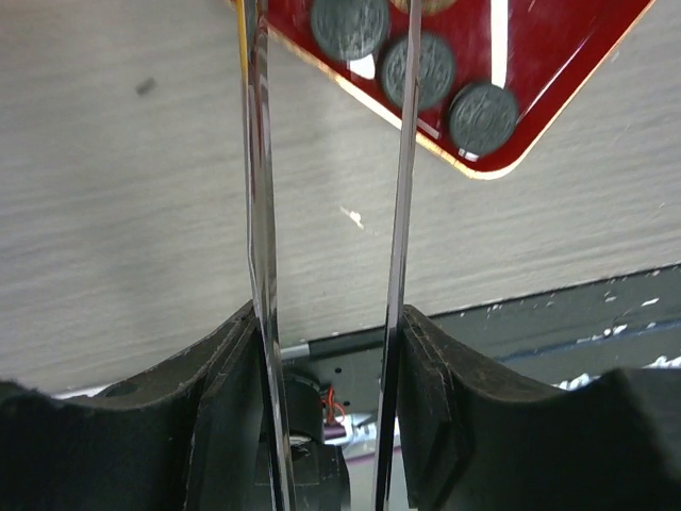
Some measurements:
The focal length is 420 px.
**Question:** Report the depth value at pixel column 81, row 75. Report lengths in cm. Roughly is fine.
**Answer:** It's 25 cm away.

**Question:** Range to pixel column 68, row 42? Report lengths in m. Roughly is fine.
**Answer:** 0.24 m or so.

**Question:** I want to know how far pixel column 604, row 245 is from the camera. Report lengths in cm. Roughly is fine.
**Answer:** Around 33 cm.

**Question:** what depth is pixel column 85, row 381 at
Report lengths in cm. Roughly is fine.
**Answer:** About 35 cm.

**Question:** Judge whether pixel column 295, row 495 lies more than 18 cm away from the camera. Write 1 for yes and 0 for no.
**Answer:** 1

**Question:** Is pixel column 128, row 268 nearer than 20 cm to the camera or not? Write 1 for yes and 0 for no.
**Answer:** 0

